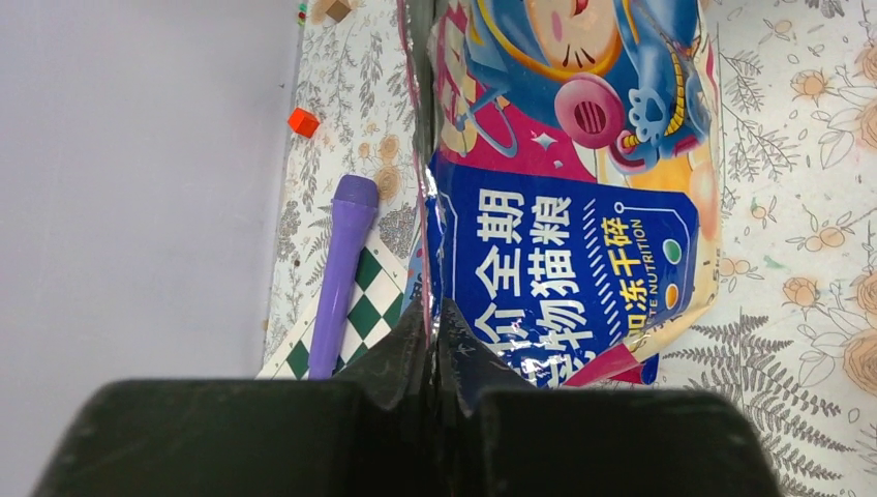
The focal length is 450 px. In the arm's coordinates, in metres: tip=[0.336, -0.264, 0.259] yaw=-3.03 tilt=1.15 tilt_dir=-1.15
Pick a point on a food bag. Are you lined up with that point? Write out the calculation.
Food bag: pixel (568, 124)
Spot straight below the gripper: (613, 324)
Gap right in the image: about 0.035 m (measured parallel to the ground, though from here the point appears left of the landing spot)
Gap up in the image: about 0.076 m
Image right, in the arm's axes = (cos(yaw), sin(yaw)) = (cos(-3.03), sin(-3.03)) = (-0.994, -0.111)
Image up, in the arm's axes = (-sin(yaw), cos(yaw)) = (0.111, -0.994)
Move = gap right * image right + gap up * image up = 0.035 * (-0.994, -0.111) + 0.076 * (0.111, -0.994) = (-0.026, -0.079) m
Goal = tip + move = (0.336, -0.264) + (-0.026, -0.079) = (0.310, -0.343) m
Length of the move = sqrt((-0.026)^2 + (-0.079)^2) = 0.083 m
Lined up (within 0.02 m)? 0.083 >= 0.02, so no
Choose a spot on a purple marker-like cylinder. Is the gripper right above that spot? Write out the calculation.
Purple marker-like cylinder: pixel (355, 201)
Spot straight below the gripper: (613, 324)
Gap right in the image: about -0.239 m
Gap up in the image: about 0.130 m
Image right, in the arm's axes = (cos(yaw), sin(yaw)) = (cos(-3.03), sin(-3.03)) = (-0.994, -0.111)
Image up, in the arm's axes = (-sin(yaw), cos(yaw)) = (0.111, -0.994)
Move = gap right * image right + gap up * image up = -0.239 * (-0.994, -0.111) + 0.130 * (0.111, -0.994) = (0.252, -0.103) m
Goal = tip + move = (0.336, -0.264) + (0.252, -0.103) = (0.588, -0.367) m
Length of the move = sqrt(0.252^2 + (-0.103)^2) = 0.272 m
Lined up (within 0.02 m)? 0.272 >= 0.02, so no
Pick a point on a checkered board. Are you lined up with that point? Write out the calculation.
Checkered board: pixel (379, 289)
Spot straight below the gripper: (613, 324)
Gap right in the image: about -0.240 m
Gap up in the image: about 0.041 m
Image right, in the arm's axes = (cos(yaw), sin(yaw)) = (cos(-3.03), sin(-3.03)) = (-0.994, -0.111)
Image up, in the arm's axes = (-sin(yaw), cos(yaw)) = (0.111, -0.994)
Move = gap right * image right + gap up * image up = -0.240 * (-0.994, -0.111) + 0.041 * (0.111, -0.994) = (0.243, -0.014) m
Goal = tip + move = (0.336, -0.264) + (0.243, -0.014) = (0.579, -0.278) m
Length of the move = sqrt(0.243^2 + (-0.014)^2) = 0.243 m
Lined up (within 0.02 m)? 0.243 >= 0.02, so no
